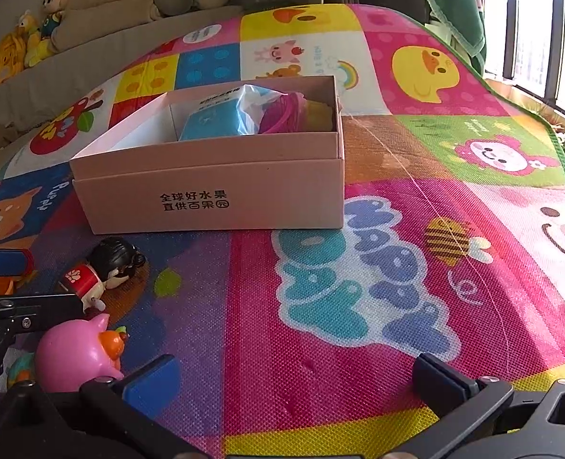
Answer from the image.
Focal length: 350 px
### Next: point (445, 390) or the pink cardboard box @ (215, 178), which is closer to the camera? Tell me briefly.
Point (445, 390).

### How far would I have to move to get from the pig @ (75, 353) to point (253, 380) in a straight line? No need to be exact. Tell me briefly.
Approximately 0.08 m.

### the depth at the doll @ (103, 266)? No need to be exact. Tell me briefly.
About 0.20 m.

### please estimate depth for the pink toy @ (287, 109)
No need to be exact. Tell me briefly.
It's about 0.34 m away.

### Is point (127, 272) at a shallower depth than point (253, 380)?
No

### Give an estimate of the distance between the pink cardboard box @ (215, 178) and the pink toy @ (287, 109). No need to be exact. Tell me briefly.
Roughly 0.15 m.

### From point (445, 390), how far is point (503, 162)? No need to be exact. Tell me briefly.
approx 0.34 m

